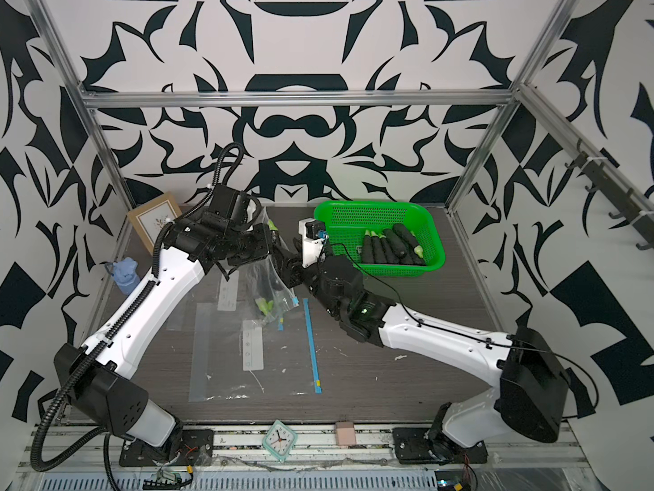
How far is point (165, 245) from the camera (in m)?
0.51
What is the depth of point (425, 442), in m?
0.76
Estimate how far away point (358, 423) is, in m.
0.79
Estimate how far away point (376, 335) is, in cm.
56.7
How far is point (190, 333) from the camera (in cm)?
93.8
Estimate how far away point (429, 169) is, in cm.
115.8
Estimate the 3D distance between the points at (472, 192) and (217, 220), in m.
0.99
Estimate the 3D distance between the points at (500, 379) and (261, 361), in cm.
57.3
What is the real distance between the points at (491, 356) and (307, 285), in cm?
31.6
